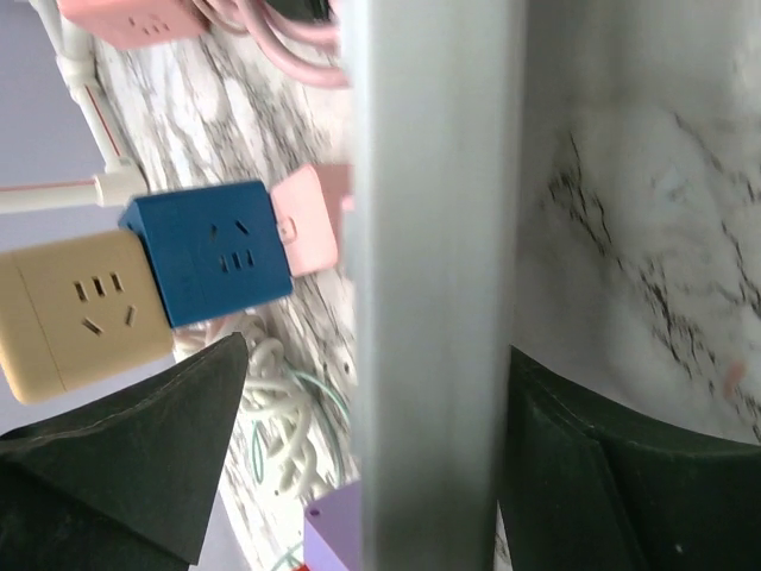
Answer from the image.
**If this photo were flipped horizontally, which side of the pink adaptor at pixel [307, 199] would the plug at pixel [83, 320] appear on, left or right?**
right

**Would a block dropped immediately to the image-right of the plug at pixel [83, 320] crowd the space between the plug at pixel [83, 320] and the pink adaptor at pixel [307, 199]?**
yes

**If a level laser beam moves downward across the image from its top, which of the plug at pixel [83, 320] or the pink adaptor at pixel [307, 199] does it cross first?**
the pink adaptor

